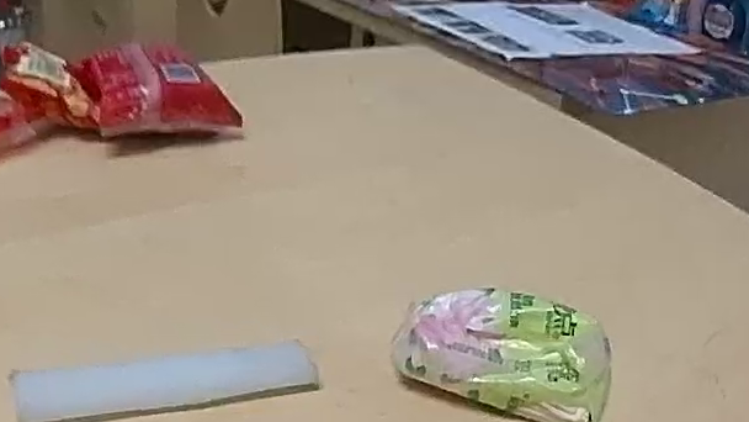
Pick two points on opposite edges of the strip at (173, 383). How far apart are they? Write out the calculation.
Physical size ≈ 11.0 cm
Edges: (14, 402), (316, 367)
Apparent size = √((316 - 14)² + (402 - 367)²) = 304 px
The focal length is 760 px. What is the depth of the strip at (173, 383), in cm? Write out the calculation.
Depth = focal length · physical size / apparent size = 760 · 11.0 / 304 = 27.5 cm
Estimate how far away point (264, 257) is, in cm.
35.5
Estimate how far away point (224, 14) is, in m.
1.08
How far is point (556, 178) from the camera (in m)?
0.46
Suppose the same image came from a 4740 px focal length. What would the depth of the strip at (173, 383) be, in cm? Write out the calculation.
Depth = focal length · physical size / apparent size = 4740 · 11.0 / 304 = 171.5 cm
